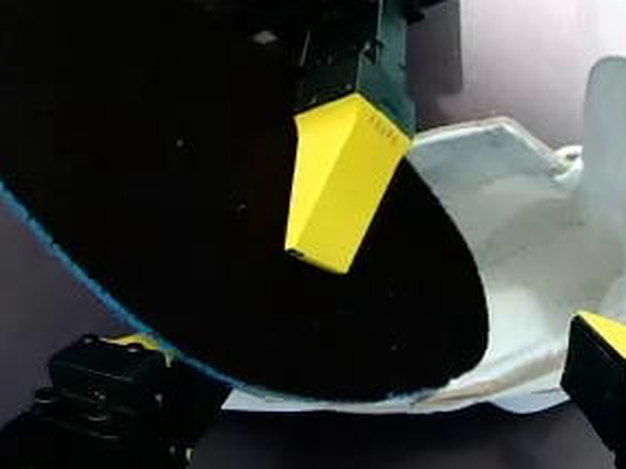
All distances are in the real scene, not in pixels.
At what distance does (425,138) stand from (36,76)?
0.401ft

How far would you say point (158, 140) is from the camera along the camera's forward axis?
87 mm

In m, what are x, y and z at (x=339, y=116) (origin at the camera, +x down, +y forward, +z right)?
(-0.028, 0.107, 0.006)

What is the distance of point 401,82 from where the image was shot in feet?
0.394

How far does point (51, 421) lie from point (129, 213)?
40 millimetres

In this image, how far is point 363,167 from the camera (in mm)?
111

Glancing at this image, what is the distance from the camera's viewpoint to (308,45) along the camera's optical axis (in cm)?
12.9

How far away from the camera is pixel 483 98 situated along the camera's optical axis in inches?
11.25

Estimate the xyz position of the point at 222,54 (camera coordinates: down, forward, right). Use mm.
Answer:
(-41, 103, -23)

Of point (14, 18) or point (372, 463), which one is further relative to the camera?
point (372, 463)

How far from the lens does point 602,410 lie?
0.077 metres

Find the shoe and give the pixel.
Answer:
(591, 169)

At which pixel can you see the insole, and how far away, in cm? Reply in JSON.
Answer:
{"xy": [87, 113], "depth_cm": 7.7}

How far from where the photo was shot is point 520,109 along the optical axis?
0.933 feet

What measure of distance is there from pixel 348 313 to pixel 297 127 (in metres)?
0.048

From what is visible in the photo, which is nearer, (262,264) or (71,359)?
(71,359)

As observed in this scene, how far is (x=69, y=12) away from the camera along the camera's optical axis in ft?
0.246

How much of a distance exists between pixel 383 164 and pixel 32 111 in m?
0.081

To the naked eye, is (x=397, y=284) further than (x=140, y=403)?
Yes
